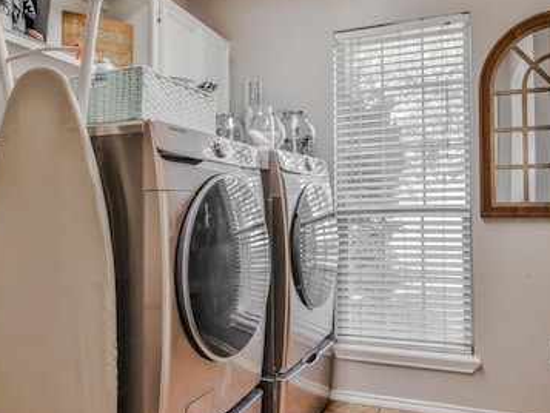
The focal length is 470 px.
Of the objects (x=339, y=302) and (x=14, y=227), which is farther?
(x=339, y=302)

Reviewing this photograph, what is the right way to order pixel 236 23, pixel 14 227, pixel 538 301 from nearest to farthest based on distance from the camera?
pixel 14 227 → pixel 538 301 → pixel 236 23

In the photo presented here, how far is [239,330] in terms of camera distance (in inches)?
61.2

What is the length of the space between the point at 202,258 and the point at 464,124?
5.45 feet

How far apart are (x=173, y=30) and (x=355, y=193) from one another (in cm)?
128

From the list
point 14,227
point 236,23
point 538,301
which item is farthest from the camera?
point 236,23

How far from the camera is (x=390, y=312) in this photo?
2.52 metres

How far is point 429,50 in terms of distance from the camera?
2451 mm

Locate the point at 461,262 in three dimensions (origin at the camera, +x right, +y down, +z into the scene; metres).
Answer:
(0.95, 0.28, 2.39)

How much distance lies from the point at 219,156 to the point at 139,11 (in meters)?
1.12

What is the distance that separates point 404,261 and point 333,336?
566 mm

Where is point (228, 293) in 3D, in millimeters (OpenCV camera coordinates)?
(-144, 272, 1479)

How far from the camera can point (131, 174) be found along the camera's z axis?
1.25 meters

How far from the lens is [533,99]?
2.28 m

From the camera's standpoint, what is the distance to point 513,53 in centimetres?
231

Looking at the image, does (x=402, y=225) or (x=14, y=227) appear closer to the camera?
(x=14, y=227)

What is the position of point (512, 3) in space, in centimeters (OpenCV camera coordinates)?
(119, -101, 231)

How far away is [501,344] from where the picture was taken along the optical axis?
233cm

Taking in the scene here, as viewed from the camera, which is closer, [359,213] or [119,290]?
[119,290]

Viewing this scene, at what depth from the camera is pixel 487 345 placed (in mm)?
2354

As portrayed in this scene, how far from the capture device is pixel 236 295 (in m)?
1.52

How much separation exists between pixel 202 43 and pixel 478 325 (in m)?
2.09

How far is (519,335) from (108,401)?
197cm
